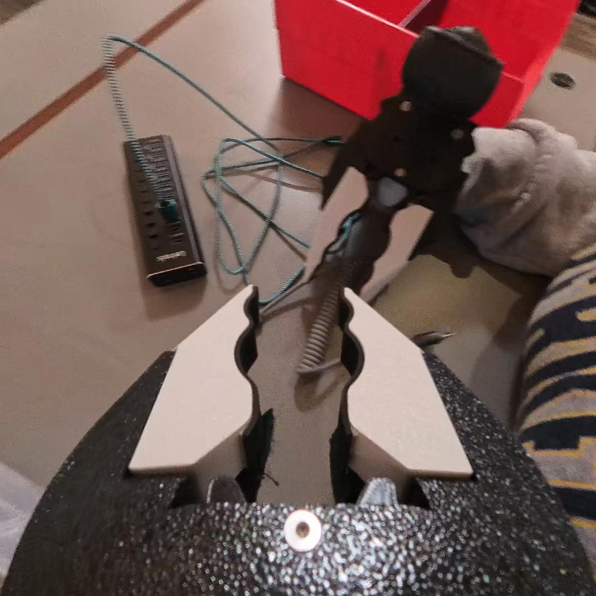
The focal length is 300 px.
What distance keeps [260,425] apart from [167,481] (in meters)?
0.194

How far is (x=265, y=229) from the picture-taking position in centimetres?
32.0

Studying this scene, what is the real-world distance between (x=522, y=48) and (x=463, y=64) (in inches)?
16.02

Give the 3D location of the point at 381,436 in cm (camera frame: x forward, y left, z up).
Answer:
(6.6, -1.9, -3.2)

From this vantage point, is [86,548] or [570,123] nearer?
[86,548]

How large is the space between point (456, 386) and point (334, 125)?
1.292ft

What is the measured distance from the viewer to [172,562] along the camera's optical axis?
0.140 feet

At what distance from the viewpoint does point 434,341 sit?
0.901ft

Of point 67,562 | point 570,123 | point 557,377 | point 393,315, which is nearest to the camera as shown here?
point 67,562

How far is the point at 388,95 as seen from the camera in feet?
1.177

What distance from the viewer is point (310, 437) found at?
0.783 ft

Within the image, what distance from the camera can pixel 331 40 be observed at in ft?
1.143

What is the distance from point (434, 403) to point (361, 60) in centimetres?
38.9

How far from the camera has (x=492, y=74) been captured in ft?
0.474

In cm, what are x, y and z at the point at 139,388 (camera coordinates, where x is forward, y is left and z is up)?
(7.9, 4.2, -2.5)

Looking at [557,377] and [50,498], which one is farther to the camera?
[557,377]

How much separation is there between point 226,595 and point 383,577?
0.075 feet

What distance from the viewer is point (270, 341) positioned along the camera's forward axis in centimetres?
27.2

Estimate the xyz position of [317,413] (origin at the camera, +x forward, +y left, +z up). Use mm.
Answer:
(247, -16, -99)

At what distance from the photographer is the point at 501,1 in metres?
0.402

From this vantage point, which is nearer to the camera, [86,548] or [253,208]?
[86,548]

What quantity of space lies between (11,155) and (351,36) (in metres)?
0.383

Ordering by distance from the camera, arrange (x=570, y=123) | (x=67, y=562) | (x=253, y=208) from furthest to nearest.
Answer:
(x=570, y=123) > (x=253, y=208) > (x=67, y=562)
